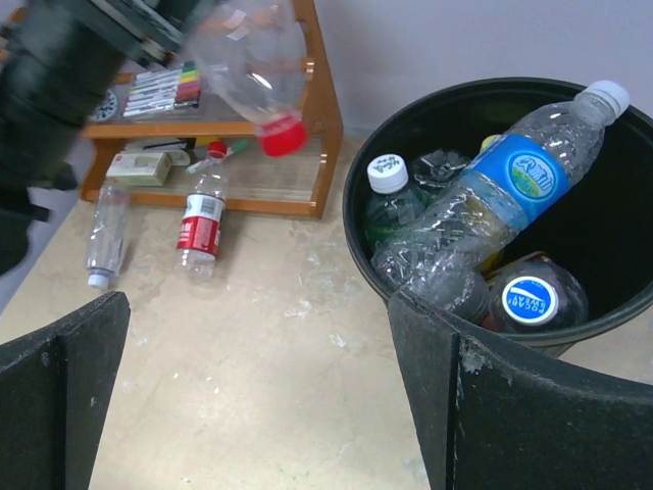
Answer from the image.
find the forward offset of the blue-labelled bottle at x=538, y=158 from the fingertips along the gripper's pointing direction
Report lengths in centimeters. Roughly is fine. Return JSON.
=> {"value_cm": 16}
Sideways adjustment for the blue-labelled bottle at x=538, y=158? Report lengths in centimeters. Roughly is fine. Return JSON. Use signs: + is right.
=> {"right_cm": 20}
